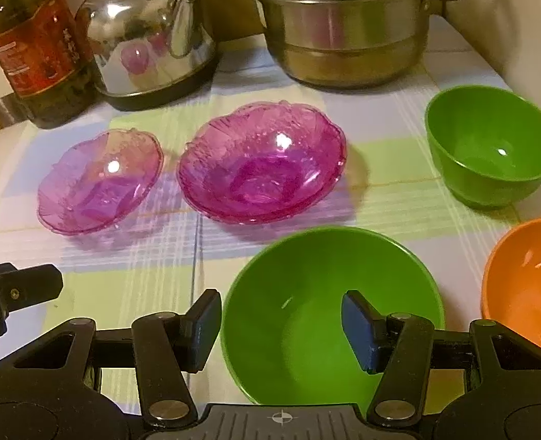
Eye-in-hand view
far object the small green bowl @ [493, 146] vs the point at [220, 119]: the point at [220, 119]
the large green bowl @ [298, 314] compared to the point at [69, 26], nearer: the large green bowl @ [298, 314]
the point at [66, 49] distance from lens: 542 millimetres
